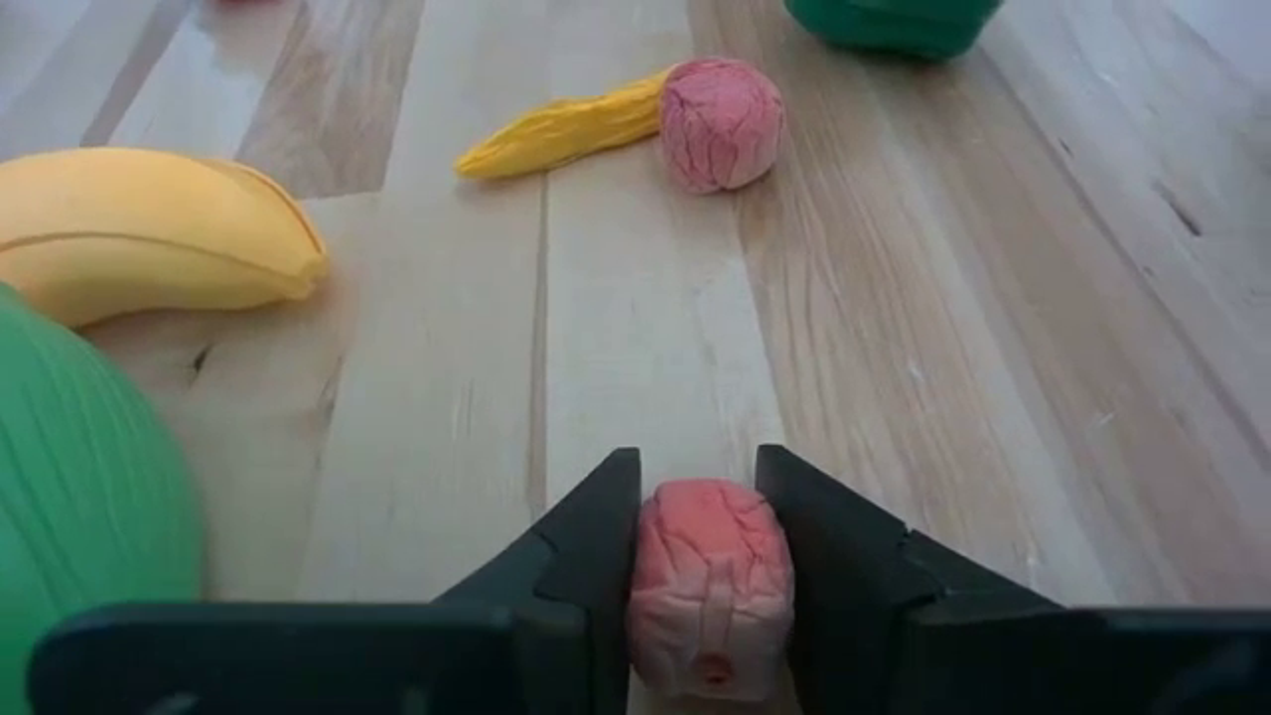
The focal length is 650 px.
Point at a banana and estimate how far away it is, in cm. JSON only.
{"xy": [143, 229], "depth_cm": 12.7}
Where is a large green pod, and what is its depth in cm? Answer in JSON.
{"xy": [100, 505], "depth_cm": 9.1}
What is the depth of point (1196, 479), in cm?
10.8
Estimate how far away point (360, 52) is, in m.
0.205
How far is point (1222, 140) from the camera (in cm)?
14.9
